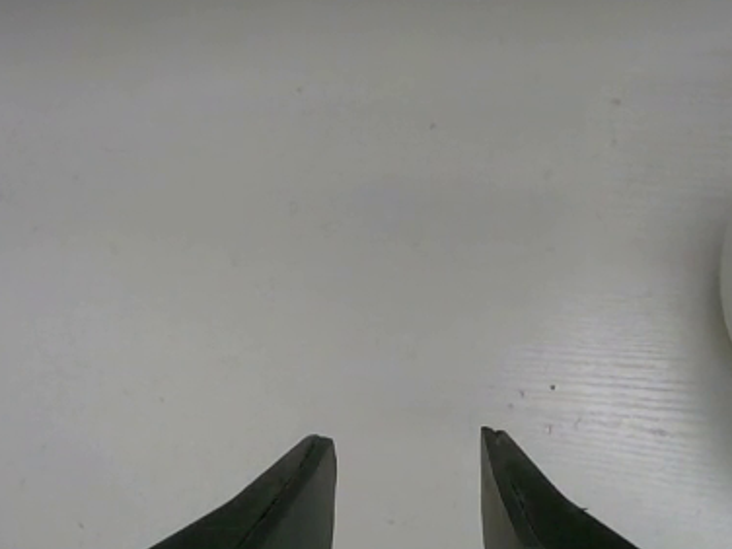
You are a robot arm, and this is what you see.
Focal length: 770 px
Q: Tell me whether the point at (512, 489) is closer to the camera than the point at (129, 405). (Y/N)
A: Y.
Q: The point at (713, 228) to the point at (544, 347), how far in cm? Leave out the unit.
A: 8.9
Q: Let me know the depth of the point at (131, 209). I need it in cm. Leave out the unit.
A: 40.9
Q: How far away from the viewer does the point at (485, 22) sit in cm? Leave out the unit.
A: 39.1
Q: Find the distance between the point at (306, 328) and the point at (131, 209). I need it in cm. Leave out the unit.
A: 12.1
